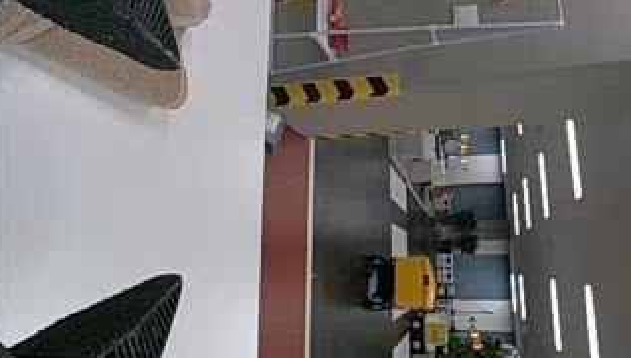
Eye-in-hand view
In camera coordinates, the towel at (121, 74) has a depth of 0.38 meters.
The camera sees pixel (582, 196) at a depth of 5.63 meters.
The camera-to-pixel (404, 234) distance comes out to 8.00 meters.
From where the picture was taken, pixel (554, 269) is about 7.60 meters away.
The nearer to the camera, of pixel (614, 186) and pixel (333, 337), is pixel (333, 337).
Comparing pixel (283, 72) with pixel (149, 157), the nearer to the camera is pixel (149, 157).
